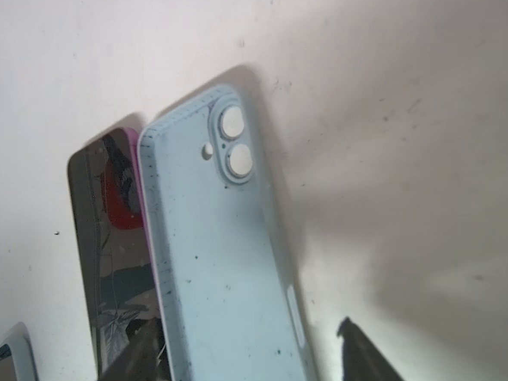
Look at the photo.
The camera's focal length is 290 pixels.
- Can you confirm the jaws are lined up with the bare phone at pixel (111,232) to within 4 cm? Return a boolean.
- False
- Distance the end effector must still advance to draw even with the bare phone at pixel (111,232)?
- 8.0 cm ahead.
- Tell me the gap between the fingertips and the empty case at pixel (223,250).
- 4.9 cm in a straight line.
